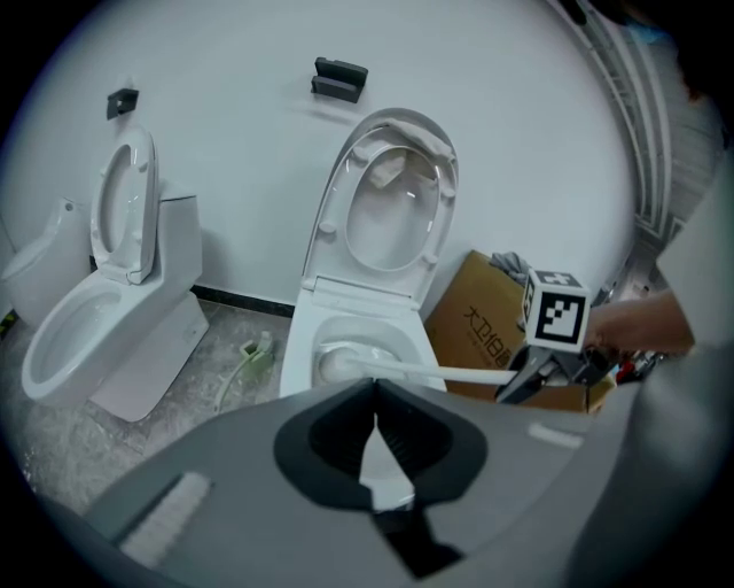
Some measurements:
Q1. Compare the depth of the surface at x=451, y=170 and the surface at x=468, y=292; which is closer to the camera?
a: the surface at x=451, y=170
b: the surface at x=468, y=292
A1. a

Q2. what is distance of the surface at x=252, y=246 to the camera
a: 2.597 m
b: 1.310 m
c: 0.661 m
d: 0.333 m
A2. c

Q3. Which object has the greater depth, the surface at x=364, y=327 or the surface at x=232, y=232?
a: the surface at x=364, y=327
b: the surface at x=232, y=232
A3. b

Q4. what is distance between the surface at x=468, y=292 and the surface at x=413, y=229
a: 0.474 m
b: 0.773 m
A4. a

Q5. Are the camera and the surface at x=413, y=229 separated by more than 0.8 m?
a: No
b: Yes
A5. a

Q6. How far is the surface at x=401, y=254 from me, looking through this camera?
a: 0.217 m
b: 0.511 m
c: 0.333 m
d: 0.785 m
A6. b

